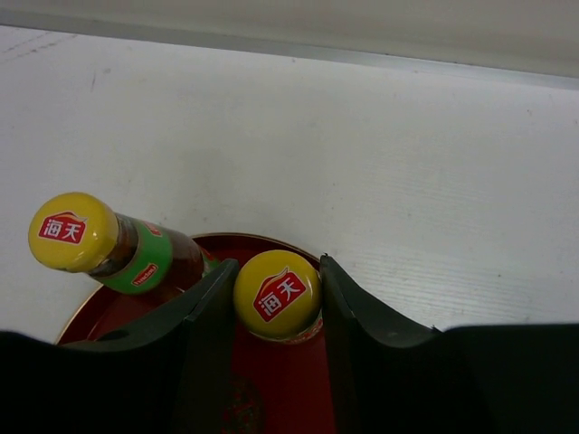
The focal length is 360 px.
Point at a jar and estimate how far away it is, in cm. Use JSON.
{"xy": [136, 257], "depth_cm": 17.1}
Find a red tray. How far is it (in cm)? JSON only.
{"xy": [288, 374], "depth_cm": 29.7}
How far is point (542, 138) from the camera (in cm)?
34.8
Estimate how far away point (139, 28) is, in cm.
42.4
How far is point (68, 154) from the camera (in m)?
0.376
